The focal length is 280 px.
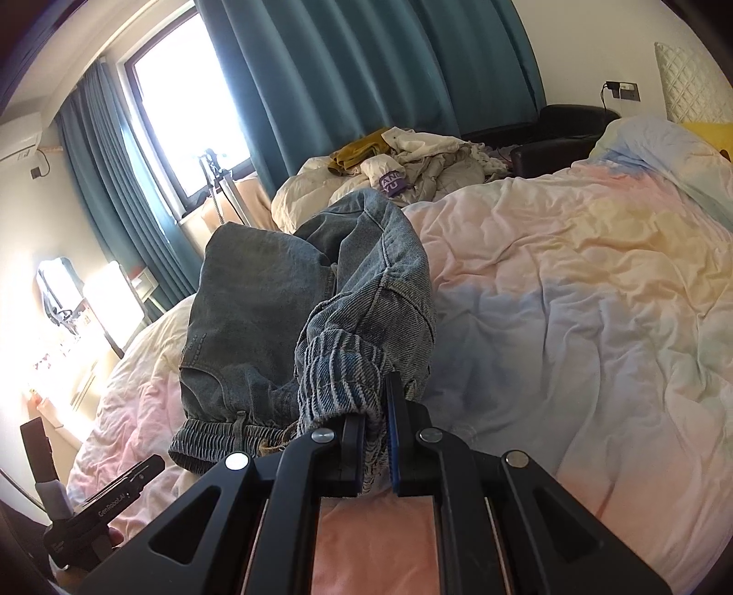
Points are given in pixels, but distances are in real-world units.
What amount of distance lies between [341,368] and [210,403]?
9.36 inches

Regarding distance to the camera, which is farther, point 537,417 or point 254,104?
point 254,104

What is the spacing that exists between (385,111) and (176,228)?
55.12 inches

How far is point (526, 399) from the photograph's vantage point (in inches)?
8.22

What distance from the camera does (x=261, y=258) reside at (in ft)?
1.23

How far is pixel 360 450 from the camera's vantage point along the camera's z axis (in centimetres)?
8.1

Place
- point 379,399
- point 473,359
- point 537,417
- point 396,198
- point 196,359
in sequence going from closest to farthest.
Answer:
point 379,399, point 537,417, point 473,359, point 196,359, point 396,198

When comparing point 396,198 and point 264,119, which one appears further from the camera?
point 264,119

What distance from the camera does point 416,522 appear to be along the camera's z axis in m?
0.16

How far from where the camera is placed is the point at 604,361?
20.6 cm

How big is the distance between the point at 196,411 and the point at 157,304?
5.554ft

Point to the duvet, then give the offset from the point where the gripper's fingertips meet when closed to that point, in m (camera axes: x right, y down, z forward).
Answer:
(573, 298), offset (0.240, -0.047, 0.146)

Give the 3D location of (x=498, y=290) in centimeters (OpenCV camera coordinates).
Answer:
(16.0, -2.1, 33.4)

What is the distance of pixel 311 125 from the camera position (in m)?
1.19

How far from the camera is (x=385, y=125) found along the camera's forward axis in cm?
122.1

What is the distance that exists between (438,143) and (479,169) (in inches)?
7.78

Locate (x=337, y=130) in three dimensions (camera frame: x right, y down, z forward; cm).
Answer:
(-18.0, -91.2, 123.3)

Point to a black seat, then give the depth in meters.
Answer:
(564, 119), 0.986 meters

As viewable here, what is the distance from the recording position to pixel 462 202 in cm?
49.8

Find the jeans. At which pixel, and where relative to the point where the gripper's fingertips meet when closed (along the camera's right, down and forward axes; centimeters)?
(257, 293), offset (-15.1, -5.4, 21.3)
